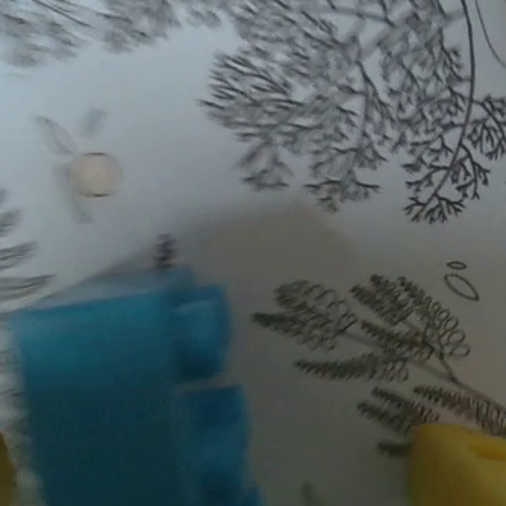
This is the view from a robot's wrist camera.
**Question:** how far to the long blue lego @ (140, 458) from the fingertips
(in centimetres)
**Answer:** about 2.7 centimetres

